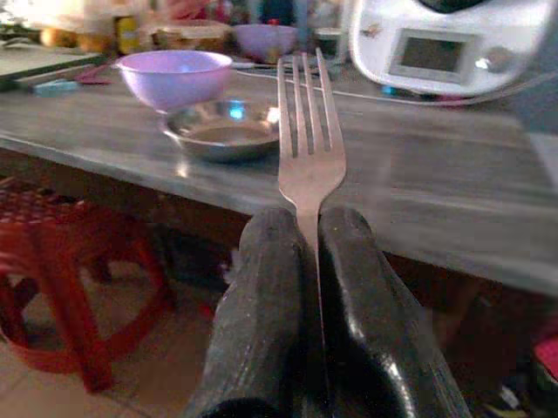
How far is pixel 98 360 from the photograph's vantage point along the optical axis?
79.6 cm

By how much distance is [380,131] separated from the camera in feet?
1.451

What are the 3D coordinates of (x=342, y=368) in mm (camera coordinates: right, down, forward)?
(11, 29, 63)

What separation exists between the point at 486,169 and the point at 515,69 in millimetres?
240

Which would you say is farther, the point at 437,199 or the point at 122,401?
the point at 122,401

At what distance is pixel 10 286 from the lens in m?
0.832

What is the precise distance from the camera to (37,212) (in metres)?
0.654

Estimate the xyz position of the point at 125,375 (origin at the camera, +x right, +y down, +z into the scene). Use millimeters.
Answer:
(-378, 420, 861)

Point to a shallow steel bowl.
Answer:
(223, 130)

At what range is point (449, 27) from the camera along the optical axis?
0.537m

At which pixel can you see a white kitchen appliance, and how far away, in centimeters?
[453, 43], 53.2 centimeters

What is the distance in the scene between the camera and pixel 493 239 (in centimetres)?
26.4

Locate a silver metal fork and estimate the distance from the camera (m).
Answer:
(307, 143), 0.122 m

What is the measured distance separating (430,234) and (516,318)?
8.8cm

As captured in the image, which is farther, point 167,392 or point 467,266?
point 167,392

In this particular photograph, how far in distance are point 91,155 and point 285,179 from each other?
0.317m

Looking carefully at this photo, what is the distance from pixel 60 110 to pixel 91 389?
0.679 metres

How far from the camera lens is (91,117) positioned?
44.6cm

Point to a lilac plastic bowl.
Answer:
(174, 77)

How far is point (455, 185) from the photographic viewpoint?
1.083 ft
